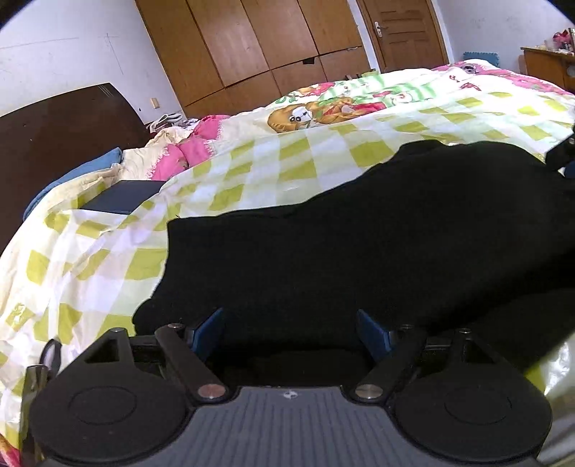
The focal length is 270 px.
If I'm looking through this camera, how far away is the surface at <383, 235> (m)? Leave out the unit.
0.168
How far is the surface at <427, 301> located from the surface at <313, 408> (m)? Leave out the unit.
0.103
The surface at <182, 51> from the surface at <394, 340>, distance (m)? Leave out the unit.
2.532
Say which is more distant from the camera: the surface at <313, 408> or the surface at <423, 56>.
surface at <423, 56>
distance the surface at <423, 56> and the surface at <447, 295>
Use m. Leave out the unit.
3.166
